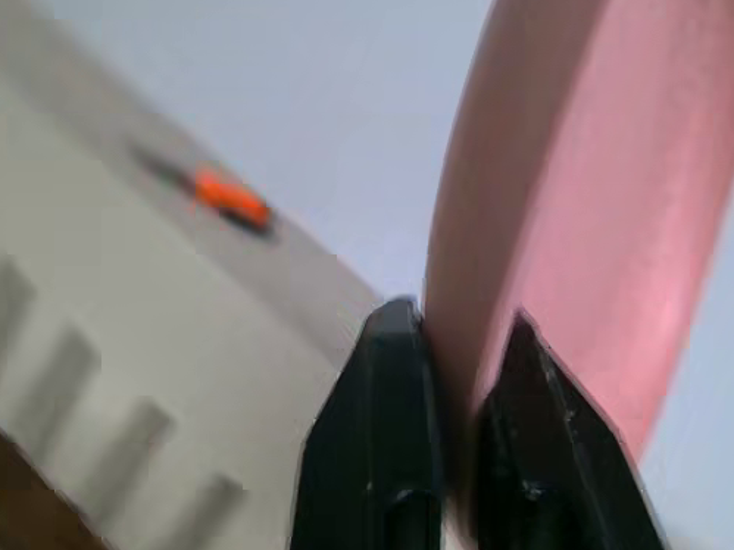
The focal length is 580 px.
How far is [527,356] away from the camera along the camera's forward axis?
70mm

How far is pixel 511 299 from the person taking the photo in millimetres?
64

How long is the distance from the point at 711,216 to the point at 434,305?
169 mm

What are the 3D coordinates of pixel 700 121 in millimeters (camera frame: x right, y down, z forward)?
(106, -49, 181)

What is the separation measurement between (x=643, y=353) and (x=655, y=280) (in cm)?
2.5

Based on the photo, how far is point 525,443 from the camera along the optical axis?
0.06 m

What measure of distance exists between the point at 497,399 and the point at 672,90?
143 millimetres

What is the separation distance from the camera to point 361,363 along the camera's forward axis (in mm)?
69

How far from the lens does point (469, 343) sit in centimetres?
6.7

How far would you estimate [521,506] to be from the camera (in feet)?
0.20

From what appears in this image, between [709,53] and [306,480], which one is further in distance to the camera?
[709,53]

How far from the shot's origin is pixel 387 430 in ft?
0.20

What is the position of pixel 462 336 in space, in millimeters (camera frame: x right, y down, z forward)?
(11, 7, 69)

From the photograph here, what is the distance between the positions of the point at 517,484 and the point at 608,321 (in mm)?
136

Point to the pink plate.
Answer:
(605, 177)

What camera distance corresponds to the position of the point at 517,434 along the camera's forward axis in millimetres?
62
